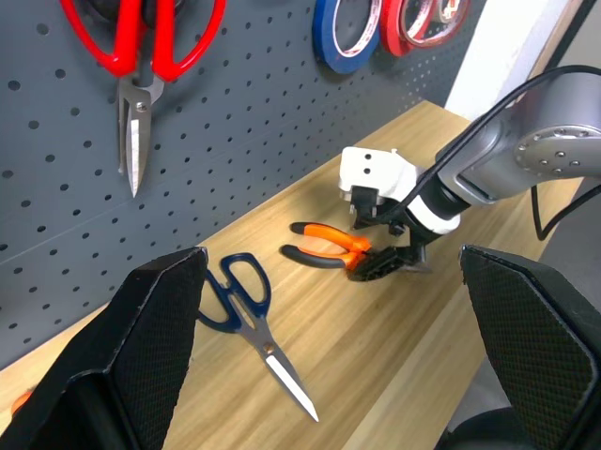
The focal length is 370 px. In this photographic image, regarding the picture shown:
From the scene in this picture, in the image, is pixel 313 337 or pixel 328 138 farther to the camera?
pixel 328 138

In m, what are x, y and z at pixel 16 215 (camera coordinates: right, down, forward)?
(-0.186, -0.008, 0.241)

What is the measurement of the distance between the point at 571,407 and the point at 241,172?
354 millimetres

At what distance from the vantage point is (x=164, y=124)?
28.3 centimetres

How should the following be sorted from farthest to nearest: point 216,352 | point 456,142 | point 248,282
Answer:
point 248,282
point 216,352
point 456,142

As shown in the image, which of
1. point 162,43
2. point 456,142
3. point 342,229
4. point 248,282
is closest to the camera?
point 162,43

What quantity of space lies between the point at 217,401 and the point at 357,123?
0.388 m

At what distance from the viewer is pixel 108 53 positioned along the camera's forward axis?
0.218 metres

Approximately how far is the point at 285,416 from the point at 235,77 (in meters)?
0.278

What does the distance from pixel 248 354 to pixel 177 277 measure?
253mm

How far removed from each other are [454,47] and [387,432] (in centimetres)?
62.6

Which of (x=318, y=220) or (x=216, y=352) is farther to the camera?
(x=318, y=220)

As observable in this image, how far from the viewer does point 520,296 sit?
0.248 ft

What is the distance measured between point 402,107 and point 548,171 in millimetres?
385

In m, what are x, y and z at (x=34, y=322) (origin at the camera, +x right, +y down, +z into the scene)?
(-0.213, 0.077, 0.295)

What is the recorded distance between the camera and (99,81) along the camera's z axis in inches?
9.01

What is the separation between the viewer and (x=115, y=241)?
31.2 cm

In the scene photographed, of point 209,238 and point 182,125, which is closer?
point 182,125

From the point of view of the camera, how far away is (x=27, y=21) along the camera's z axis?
0.189m

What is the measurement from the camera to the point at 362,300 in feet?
1.188

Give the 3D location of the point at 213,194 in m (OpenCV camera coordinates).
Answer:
(-0.086, -0.032, 0.374)

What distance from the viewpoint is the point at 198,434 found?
10.65 inches

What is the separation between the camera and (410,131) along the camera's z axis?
573 mm
